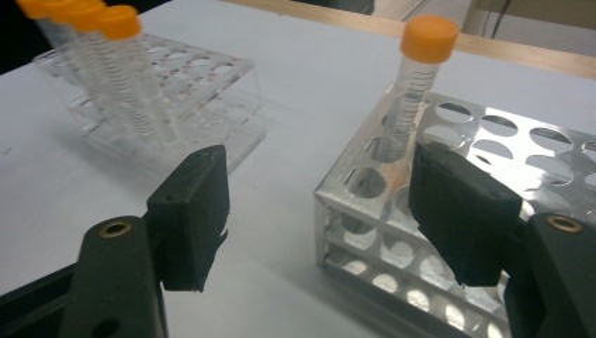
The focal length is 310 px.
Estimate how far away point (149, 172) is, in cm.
25.0
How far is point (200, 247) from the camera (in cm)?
7.6
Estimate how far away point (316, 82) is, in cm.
32.8
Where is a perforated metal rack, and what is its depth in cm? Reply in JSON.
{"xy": [534, 154], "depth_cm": 14.4}
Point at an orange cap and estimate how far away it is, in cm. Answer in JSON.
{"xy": [430, 31], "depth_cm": 12.0}
